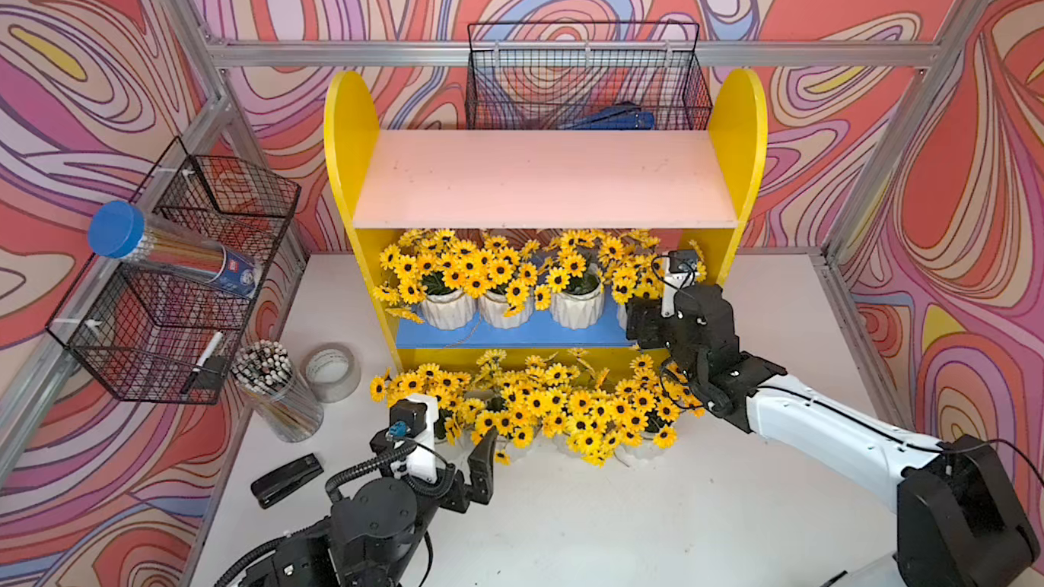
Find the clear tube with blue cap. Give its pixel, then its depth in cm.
(238, 271), 77.0 cm
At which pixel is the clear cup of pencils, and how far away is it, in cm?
(262, 370), 81.5 cm
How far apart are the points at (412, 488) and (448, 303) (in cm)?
35.5
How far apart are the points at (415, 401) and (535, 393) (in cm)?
27.6
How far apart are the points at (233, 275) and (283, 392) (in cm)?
19.8
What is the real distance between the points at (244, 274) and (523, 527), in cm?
58.5
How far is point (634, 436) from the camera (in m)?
0.831
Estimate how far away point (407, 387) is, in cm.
81.7
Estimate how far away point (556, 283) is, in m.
0.819
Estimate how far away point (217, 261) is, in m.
0.745
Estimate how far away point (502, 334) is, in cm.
91.4
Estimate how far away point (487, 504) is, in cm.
63.1
